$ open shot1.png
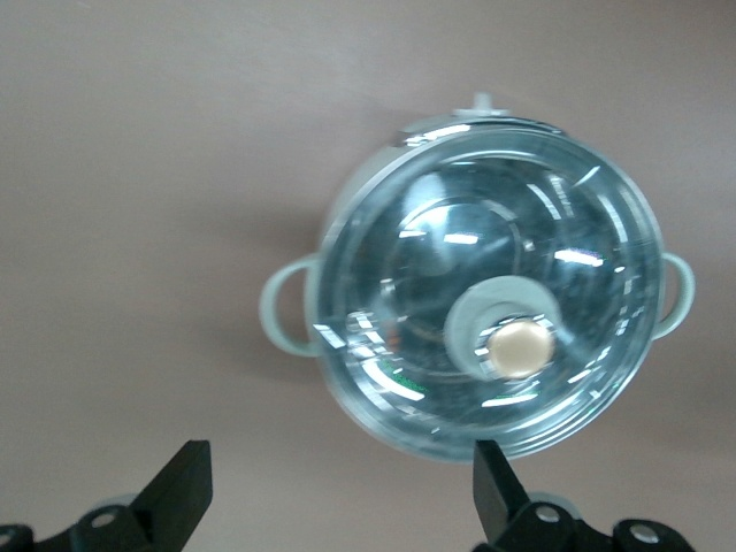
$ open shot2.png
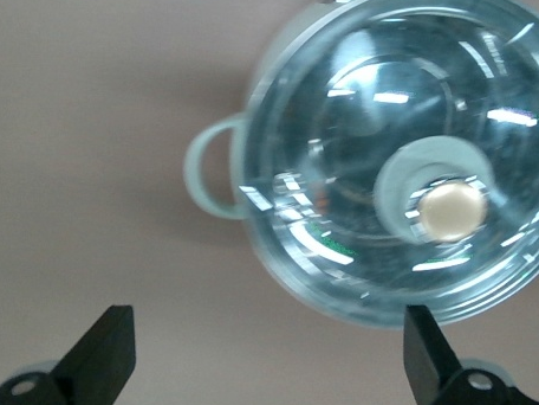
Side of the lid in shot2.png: right.
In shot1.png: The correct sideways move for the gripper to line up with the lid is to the right.
